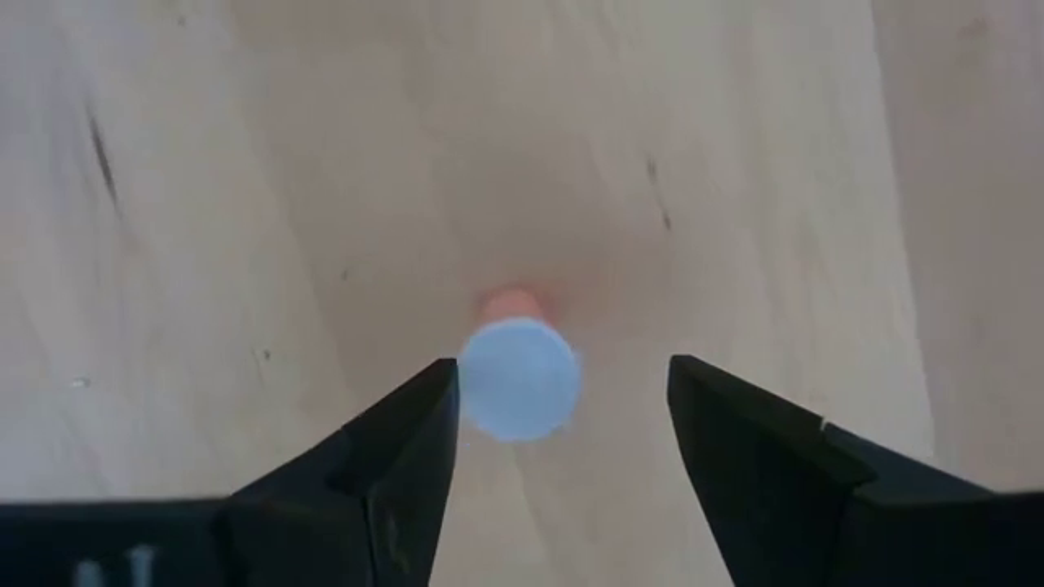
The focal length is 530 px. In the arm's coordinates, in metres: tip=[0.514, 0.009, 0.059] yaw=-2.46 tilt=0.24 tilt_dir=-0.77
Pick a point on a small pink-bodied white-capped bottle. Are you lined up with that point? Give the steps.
Small pink-bodied white-capped bottle: pixel (521, 375)
Where the gripper would land: (571, 368)
Gap right in the picture ≈ -0.011 m
Gap up in the picture ≈ -0.001 m
Picture right, in the arm's axes = (cos(yaw), sin(yaw)) = (cos(-2.46), sin(-2.46)) = (-0.777, -0.630)
Picture up, in the arm's axes = (-sin(yaw), cos(yaw)) = (0.630, -0.777)
Move = gap right * picture right + gap up * picture up = -0.011 * (-0.777, -0.630) + (-0.001) * (0.630, -0.777) = (0.008, 0.008) m
Target = tip + move = (0.514, 0.009) + (0.008, 0.008) = (0.522, 0.017) m
Length of the move = sqrt(0.008^2 + 0.008^2) = 0.011 m
Lined up (within 0.02 m)? 0.011 < 0.02, so yes
